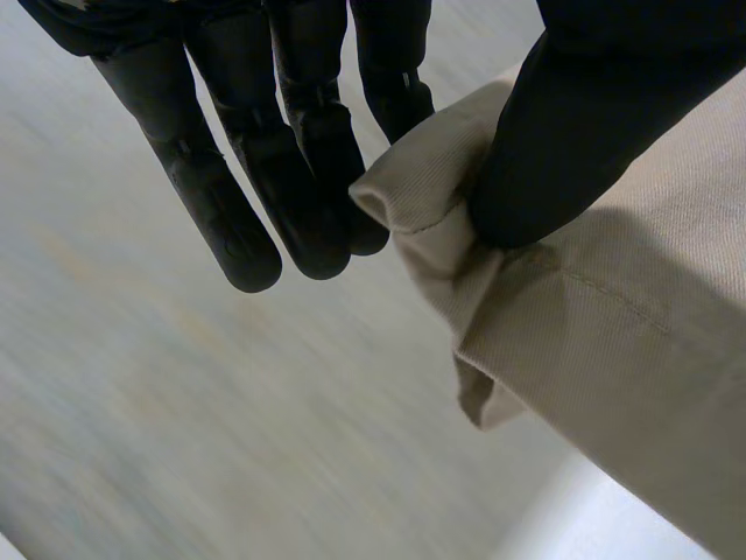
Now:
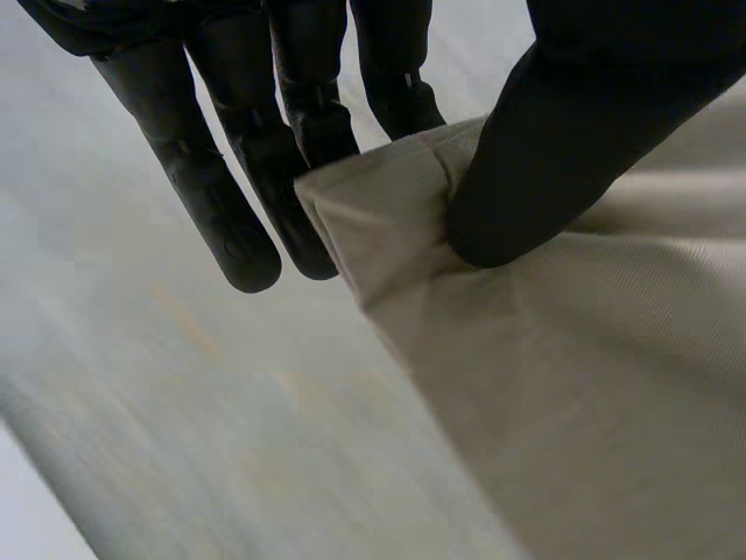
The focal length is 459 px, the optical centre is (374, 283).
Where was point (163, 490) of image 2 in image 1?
[42, 425]
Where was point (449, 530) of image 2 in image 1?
[334, 445]
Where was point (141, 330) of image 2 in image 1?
[10, 263]
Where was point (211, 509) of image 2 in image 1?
[95, 440]
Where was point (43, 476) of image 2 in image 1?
out of view
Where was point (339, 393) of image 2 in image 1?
[228, 323]
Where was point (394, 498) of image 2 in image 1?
[283, 419]
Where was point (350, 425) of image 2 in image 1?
[239, 352]
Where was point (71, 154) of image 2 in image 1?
out of view
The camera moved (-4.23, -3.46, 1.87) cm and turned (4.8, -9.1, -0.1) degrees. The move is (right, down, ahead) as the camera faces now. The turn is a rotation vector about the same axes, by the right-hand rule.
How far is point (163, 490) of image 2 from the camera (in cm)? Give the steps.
Match in image 1: (42, 425)
Lens distortion: small
With the camera's turn undone = (42, 425) rotated by (-4.8, 9.1, 0.1) degrees = (135, 452)
Parallax in y = 452 - 490 = -38 px
Pixels from centre = 452 - 283 = 169 px
Depth = (focal length × move down - pixels from centre × move ahead) / parallax = (459 × (-3.46) - 169 × 1.87) / (-38) = (-1588.14 - 316.03) / (-38) = -1904.17 / (-38) = 50.1 cm
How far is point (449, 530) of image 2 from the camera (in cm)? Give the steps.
Match in image 1: (334, 445)
Lens distortion: small
With the camera's turn undone = (334, 445) rotated by (-4.8, 9.1, 0.1) degrees = (407, 489)
Parallax in x = 407 - 449 = -42 px
Pixels from centre = 407 - 374 = 33 px
Depth = (focal length × move right - pixels from centre × move ahead) / parallax = (459 × (-4.23) - 33 × 1.87) / (-42) = (-1941.57 - 61.71) / (-42) = -2003.28 / (-42) = 47.7 cm
